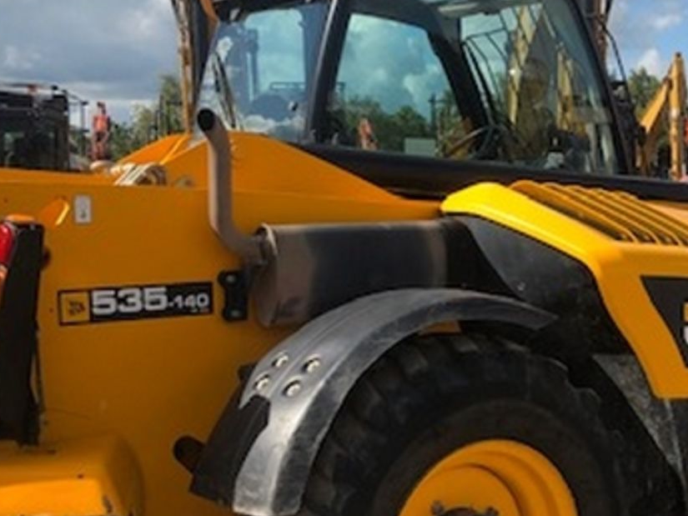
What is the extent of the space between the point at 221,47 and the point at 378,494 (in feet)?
7.38

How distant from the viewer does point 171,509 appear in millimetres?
3219

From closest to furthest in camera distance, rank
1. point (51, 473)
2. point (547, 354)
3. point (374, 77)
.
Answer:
1. point (51, 473)
2. point (547, 354)
3. point (374, 77)

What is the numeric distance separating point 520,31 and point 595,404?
1681 millimetres

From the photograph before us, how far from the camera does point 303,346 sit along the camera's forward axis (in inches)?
119

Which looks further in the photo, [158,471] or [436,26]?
[436,26]

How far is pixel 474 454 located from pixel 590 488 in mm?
346

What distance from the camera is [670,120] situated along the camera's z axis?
738 inches

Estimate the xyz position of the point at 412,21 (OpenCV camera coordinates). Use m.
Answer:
(0.23, -0.78, 4.29)

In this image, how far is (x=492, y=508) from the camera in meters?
3.16

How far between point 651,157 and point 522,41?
17.1 ft

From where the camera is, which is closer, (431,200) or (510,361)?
(510,361)

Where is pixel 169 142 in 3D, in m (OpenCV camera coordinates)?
(-0.48, -0.32, 3.68)

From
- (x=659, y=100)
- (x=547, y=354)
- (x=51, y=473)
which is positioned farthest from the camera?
(x=659, y=100)

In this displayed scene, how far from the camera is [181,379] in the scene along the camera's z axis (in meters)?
3.24

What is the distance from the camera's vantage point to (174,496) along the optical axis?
3.23m

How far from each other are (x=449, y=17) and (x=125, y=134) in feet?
30.7

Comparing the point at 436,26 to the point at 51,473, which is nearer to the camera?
the point at 51,473

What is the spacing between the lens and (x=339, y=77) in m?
4.12

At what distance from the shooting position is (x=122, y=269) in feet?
10.4

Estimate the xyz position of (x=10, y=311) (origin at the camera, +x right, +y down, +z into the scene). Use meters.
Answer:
(-0.74, 0.12, 2.99)

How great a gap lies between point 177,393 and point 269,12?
5.46 feet

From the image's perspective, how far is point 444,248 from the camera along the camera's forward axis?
354 centimetres
